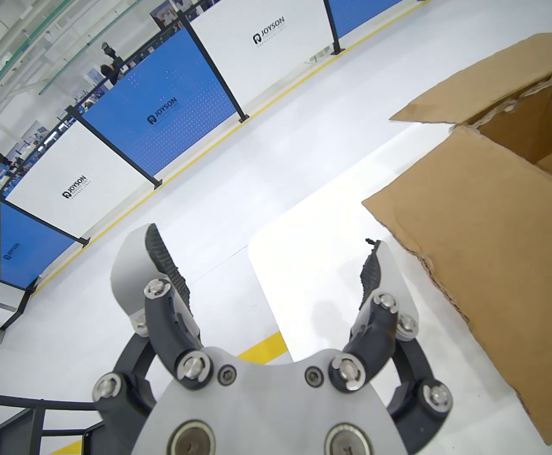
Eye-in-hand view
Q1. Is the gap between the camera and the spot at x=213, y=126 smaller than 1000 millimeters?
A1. No.

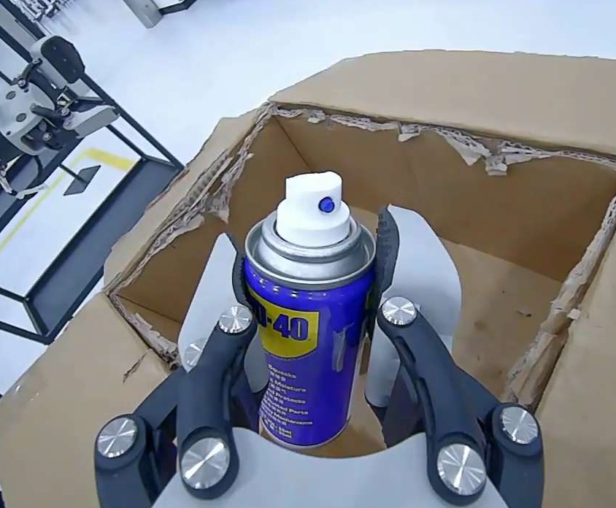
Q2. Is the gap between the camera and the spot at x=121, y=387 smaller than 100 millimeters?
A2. No.

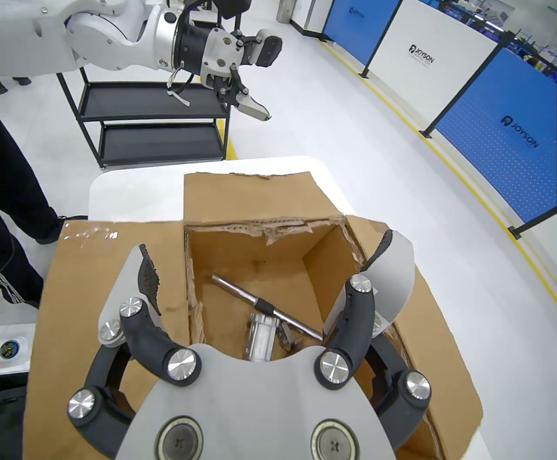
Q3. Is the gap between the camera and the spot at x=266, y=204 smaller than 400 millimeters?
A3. Yes.

